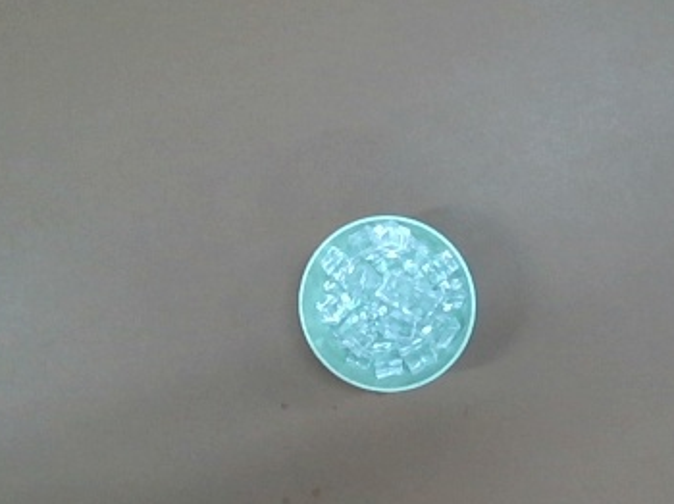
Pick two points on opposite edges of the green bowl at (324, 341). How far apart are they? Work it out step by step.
Actual size ≈ 13.5 cm
Edge pixels: (299, 303), (474, 303)
Apparent size = 474 - 299 = 175 px
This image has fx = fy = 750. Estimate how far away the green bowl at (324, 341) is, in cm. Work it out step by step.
Distance from the camera = focal length * actual size / apparent size = 750 * 13.5 / 175 = 57.9 cm
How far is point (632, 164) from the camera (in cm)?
59.4
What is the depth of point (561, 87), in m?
0.589
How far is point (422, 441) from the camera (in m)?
0.630
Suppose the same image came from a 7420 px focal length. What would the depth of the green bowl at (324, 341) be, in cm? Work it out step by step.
Distance from the camera = focal length * actual size / apparent size = 7420 * 13.5 / 175 = 572.4 cm
